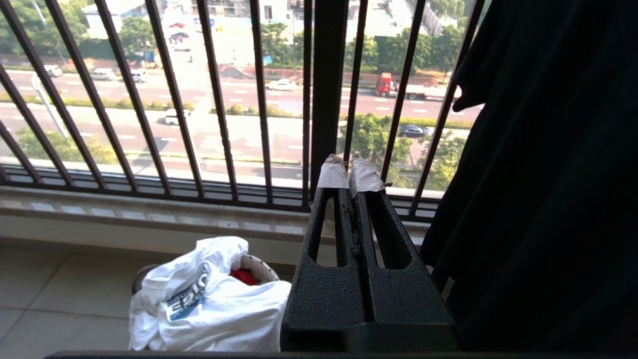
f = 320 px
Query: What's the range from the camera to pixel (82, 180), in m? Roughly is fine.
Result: 1.26 metres
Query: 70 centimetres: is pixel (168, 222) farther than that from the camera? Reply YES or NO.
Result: YES
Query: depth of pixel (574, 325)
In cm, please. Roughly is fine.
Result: 34 centimetres
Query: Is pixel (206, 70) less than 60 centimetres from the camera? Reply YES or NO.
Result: NO
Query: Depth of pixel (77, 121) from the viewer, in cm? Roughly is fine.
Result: 108 centimetres
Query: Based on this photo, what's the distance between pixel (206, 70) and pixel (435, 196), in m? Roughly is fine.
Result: 0.87 metres
